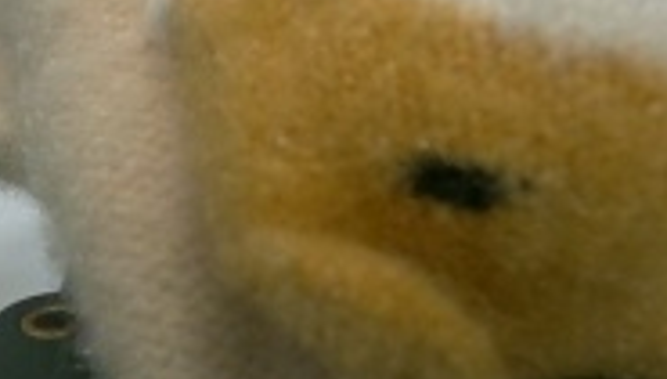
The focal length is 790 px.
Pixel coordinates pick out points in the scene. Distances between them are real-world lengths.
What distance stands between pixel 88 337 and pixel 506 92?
0.042 m

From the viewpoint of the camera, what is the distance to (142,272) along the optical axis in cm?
6.7

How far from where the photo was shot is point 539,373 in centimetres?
7.1

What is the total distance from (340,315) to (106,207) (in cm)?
2.3

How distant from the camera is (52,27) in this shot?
2.85 inches

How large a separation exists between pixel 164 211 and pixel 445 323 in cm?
2.5

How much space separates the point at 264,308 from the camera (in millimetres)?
64

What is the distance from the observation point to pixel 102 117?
69 millimetres

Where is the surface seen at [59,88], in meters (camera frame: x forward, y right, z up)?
(0.071, -0.026, 0.009)

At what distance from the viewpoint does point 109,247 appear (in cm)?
6.7

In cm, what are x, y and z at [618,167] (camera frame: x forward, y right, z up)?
(5.9, 2.0, 0.1)

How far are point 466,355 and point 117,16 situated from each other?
4.3 centimetres

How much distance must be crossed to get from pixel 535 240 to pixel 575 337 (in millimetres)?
12

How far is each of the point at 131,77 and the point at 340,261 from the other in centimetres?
2.6

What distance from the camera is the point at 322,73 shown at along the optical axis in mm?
60

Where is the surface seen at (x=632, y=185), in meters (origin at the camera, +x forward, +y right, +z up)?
(0.060, 0.021, 0.000)

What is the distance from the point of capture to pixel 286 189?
61 mm

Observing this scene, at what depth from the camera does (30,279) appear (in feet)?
0.749
